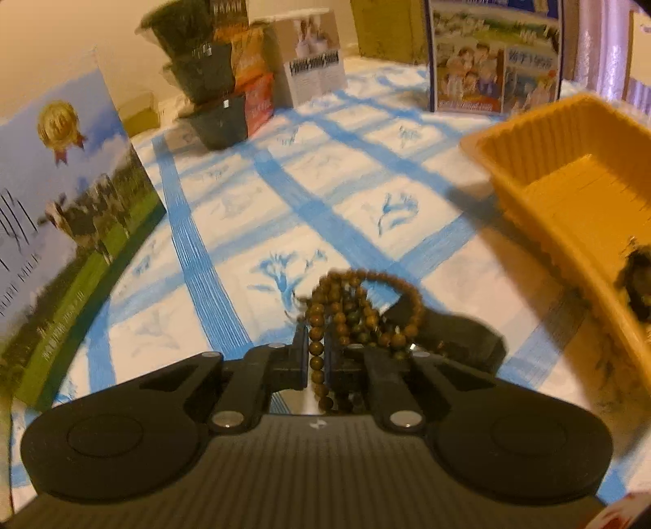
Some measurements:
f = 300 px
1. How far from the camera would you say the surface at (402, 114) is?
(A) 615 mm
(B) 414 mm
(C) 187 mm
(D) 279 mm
B
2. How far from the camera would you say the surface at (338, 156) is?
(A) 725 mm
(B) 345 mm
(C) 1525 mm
B
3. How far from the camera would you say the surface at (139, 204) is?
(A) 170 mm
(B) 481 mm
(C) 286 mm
C
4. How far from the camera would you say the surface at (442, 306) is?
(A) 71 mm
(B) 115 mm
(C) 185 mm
C
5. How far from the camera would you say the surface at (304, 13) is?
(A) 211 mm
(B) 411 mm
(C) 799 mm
B
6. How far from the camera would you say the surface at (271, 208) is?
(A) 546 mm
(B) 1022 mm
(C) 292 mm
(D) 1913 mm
C
